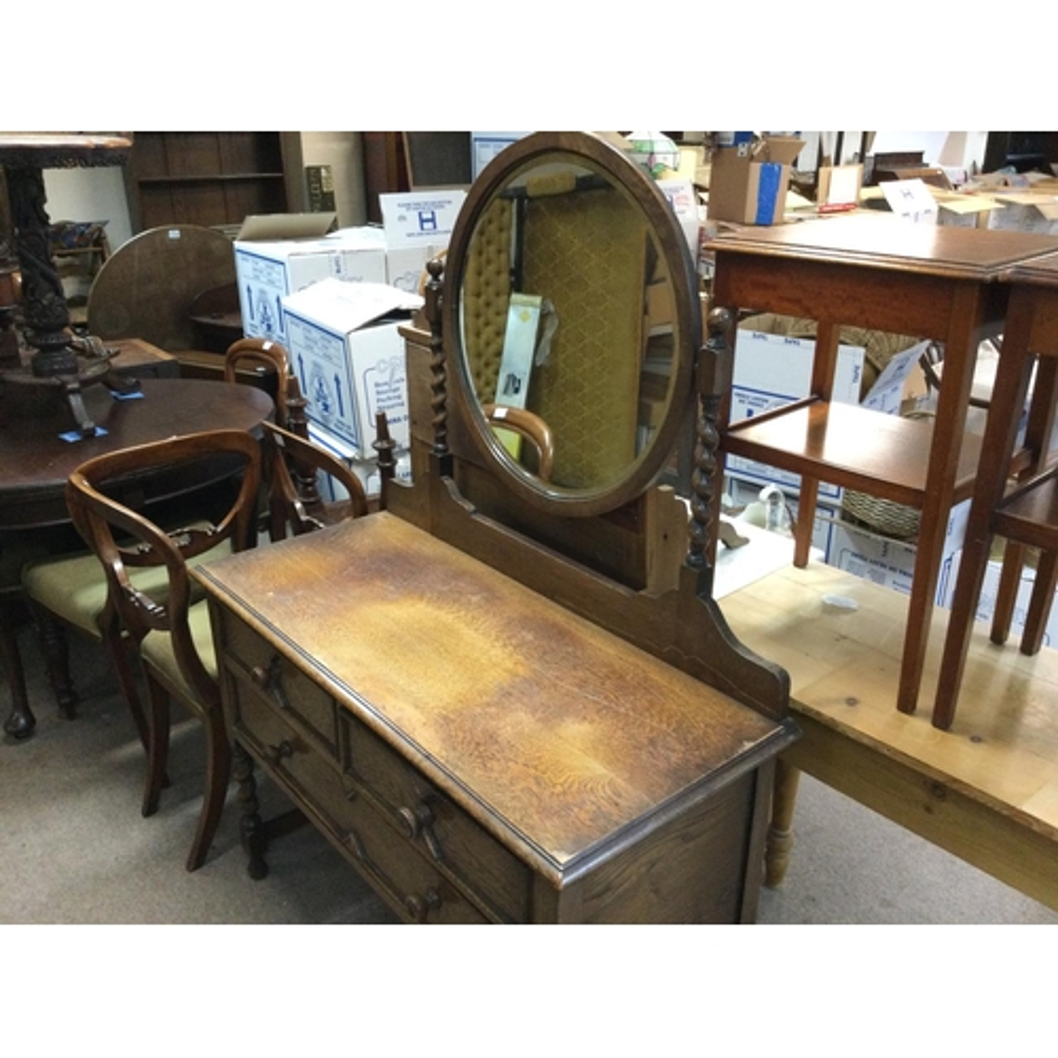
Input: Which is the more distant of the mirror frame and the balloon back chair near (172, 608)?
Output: balloon back chair
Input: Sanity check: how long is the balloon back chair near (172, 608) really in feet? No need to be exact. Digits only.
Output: 3
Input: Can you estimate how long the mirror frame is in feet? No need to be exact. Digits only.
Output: 2
